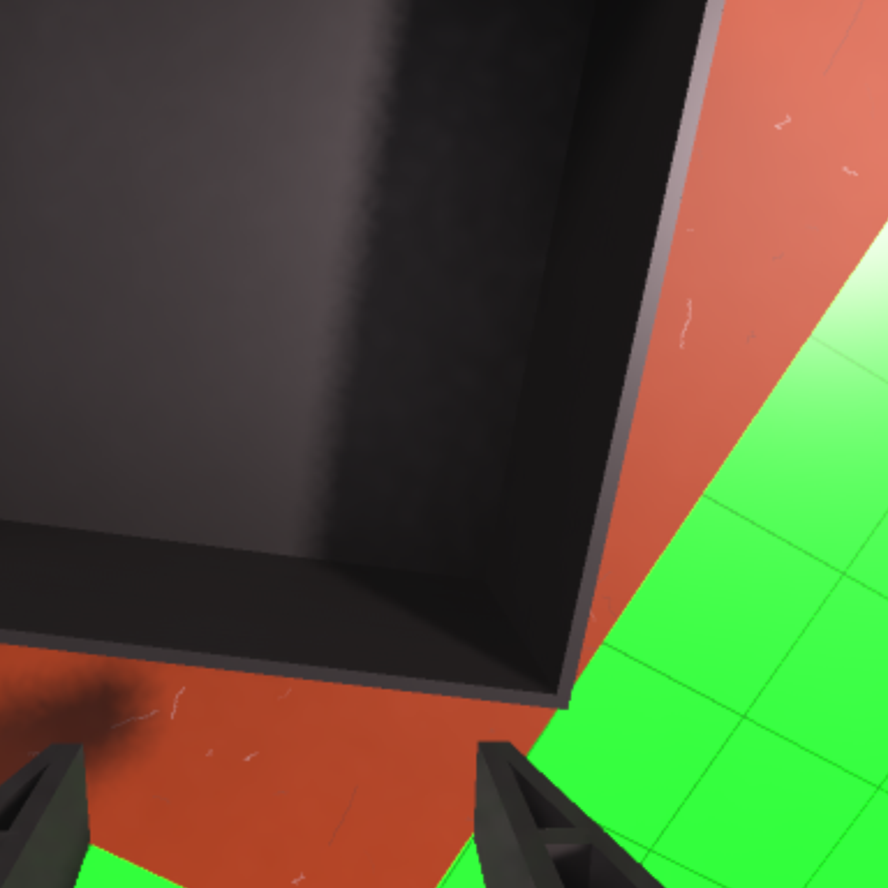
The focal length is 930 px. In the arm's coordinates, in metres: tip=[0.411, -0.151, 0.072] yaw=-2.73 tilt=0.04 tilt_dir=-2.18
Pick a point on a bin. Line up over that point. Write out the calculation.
Bin: pixel (179, 232)
Where the gripper would land: (282, 596)
Gap right in the picture ~ -0.023 m
Gap up in the picture ~ 0.091 m
Picture right, in the arm's axes = (cos(yaw), sin(yaw)) = (cos(-2.73), sin(-2.73)) = (-0.916, -0.400)
Picture up, in the arm's axes = (-sin(yaw), cos(yaw)) = (0.400, -0.916)
Move = gap right * picture right + gap up * picture up = -0.023 * (-0.916, -0.400) + 0.091 * (0.400, -0.916) = (0.057, -0.074) m
Goal = tip + move = (0.411, -0.151) + (0.057, -0.074) = (0.468, -0.225) m
Length of the move = sqrt(0.057**2 + (-0.074)**2) = 0.093 m
Lined up to begin with (within 0.02 m)? 0.093 >= 0.02, so no
